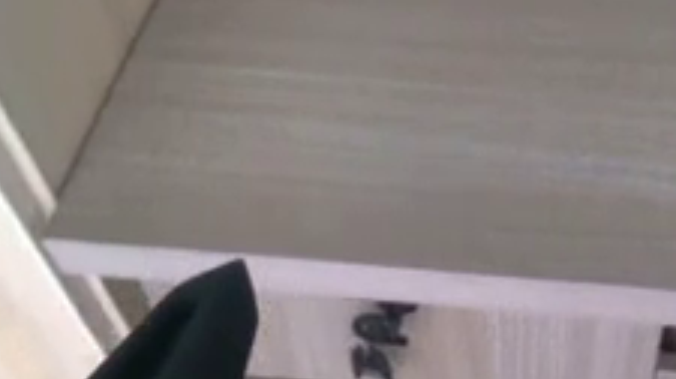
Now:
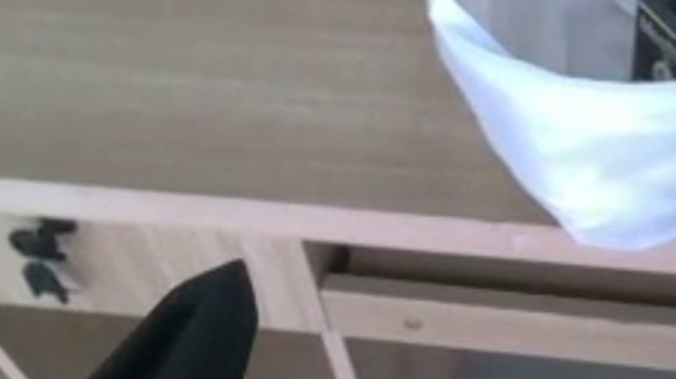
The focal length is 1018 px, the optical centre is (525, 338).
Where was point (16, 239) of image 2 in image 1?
[360, 324]
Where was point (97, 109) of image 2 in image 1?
[453, 187]
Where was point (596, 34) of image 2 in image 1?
out of view
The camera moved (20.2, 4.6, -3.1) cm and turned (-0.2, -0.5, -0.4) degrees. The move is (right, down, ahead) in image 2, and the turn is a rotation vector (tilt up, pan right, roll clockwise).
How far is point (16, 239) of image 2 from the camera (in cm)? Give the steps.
In image 1: (360, 324)
Lens distortion: small
With the camera's turn undone = (360, 324) rotated by (0.2, 0.5, 0.4) degrees = (369, 319)
Shift in x = 369 - 16 = 353 px
Pixels from centre = 369 - 525 = -156 px
Depth = (focal length · move right - pixels from centre · move ahead) / shift = (1018 · 20.2 - (-156) · (-3.1)) / 353 = (20563.6 - 483.6) / 353 = 20080 / 353 = 56.9 cm
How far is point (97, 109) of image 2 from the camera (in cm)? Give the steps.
In image 1: (453, 187)
Lens distortion: small
With the camera's turn undone = (453, 187) rotated by (0.2, 0.5, 0.4) degrees = (463, 183)
Shift in x = 463 - 97 = 366 px
Pixels from centre = 463 - 525 = -62 px
Depth = (focal length · move right - pixels from centre · move ahead) / shift = (1018 · 20.2 - (-62) · (-3.1)) / 366 = (20563.6 - 192.2) / 366 = 20371.4 / 366 = 55.7 cm
